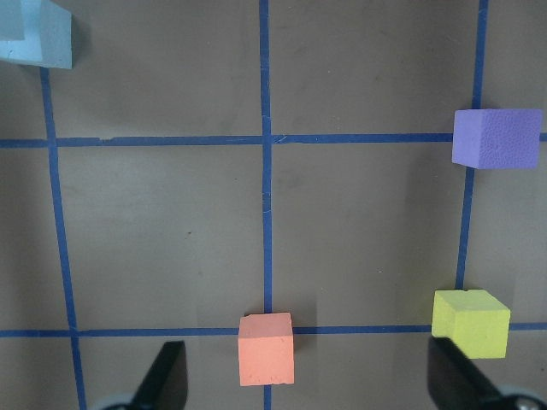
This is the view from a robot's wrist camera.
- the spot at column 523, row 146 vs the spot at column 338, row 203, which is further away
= spot at column 338, row 203
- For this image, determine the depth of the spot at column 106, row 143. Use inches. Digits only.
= 17.8
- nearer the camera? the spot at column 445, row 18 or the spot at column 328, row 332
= spot at column 445, row 18
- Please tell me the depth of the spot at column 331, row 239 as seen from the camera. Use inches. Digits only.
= 18.8
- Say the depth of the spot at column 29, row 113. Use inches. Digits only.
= 17.5
